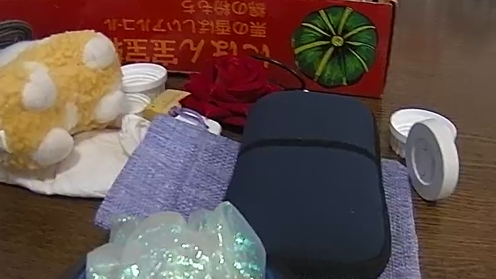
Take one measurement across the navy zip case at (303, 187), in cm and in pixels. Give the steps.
Real span ~ 6.7 cm
Edges: (229, 184), (383, 192)
Span in pixels = sqrt((383 - 229)**2 + (192 - 184)**2) = 154 px
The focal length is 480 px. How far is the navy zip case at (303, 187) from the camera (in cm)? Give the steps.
Distance from the camera = focal length * real span / span in pixels = 480 * 6.7 / 154 = 20.9 cm
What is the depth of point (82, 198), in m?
0.25
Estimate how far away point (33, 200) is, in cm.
24.8
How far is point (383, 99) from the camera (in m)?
0.32
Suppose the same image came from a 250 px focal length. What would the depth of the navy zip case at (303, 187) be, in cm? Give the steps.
Distance from the camera = focal length * real span / span in pixels = 250 * 6.7 / 154 = 10.9 cm
